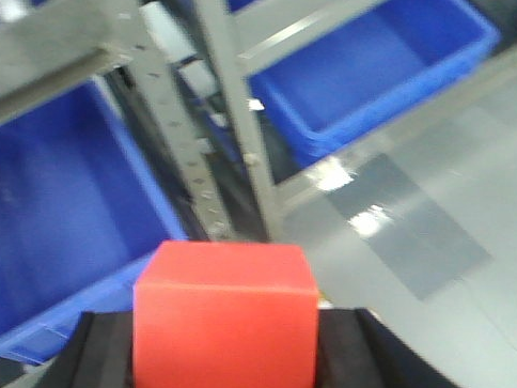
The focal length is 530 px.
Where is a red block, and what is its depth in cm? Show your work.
Position in the image: (226, 312)
Edge pixels: (135, 345), (315, 352)
Size in the image = √((315 − 135)² + (352 − 345)²) = 180 px
Physical size ≈ 3.4 cm
Distance from the camera = focal length × physical size ÷ size in the image = 530 × 3.4 ÷ 180 = 10.0 cm
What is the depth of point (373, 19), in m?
1.139
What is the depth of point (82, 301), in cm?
80.9
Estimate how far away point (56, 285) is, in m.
0.938
